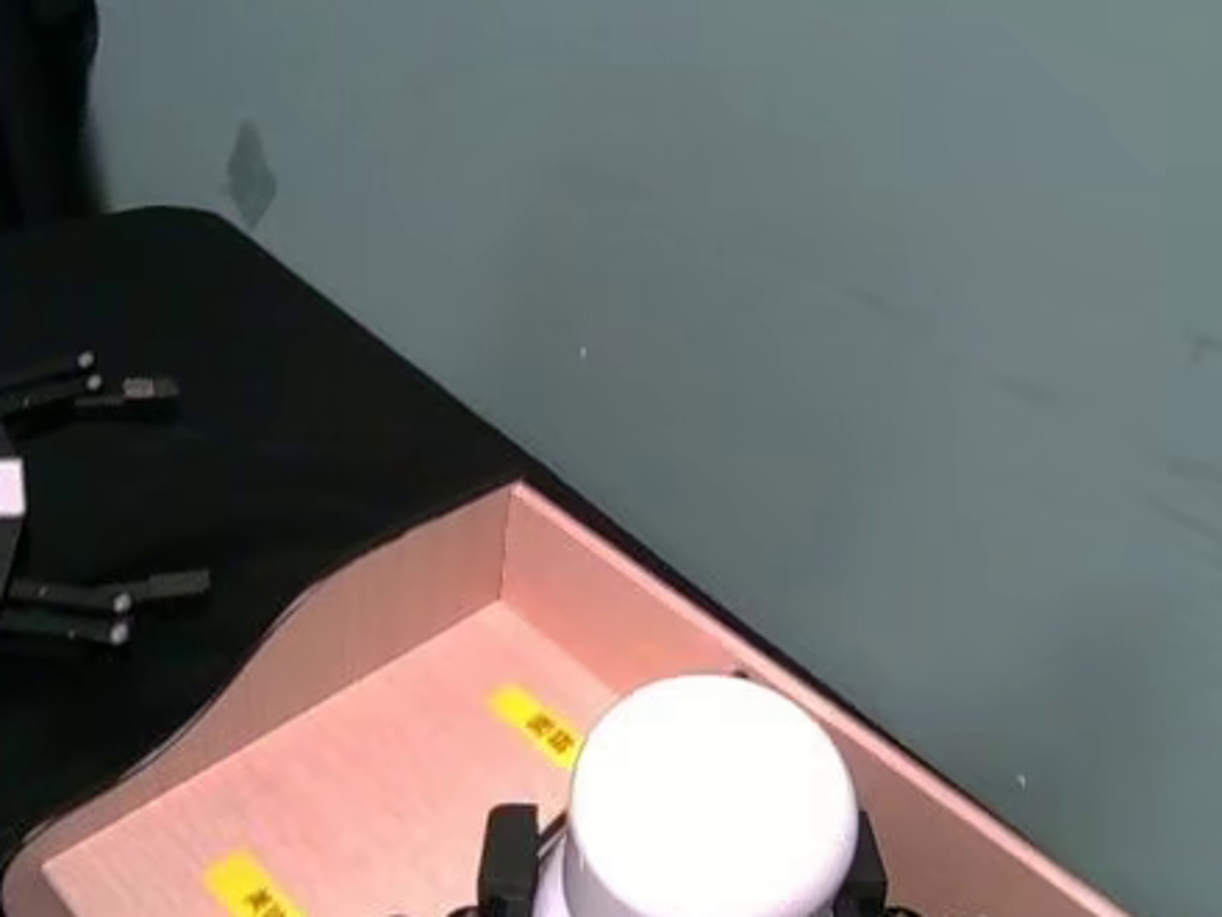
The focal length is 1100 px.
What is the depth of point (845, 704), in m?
0.521
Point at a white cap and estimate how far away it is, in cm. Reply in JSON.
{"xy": [709, 826], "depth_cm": 12.3}
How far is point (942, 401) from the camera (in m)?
0.426
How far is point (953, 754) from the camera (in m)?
0.489
